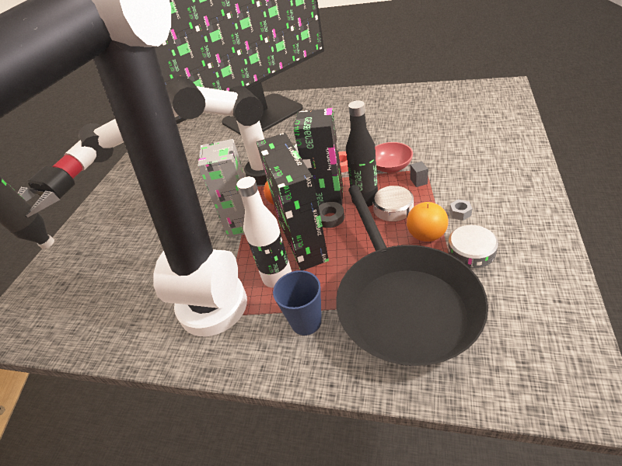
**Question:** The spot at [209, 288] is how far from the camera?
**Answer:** 673 mm

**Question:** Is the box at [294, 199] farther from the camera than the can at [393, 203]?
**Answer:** nope

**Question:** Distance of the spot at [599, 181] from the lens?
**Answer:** 2116 mm

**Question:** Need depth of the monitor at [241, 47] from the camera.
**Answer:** 1159 mm

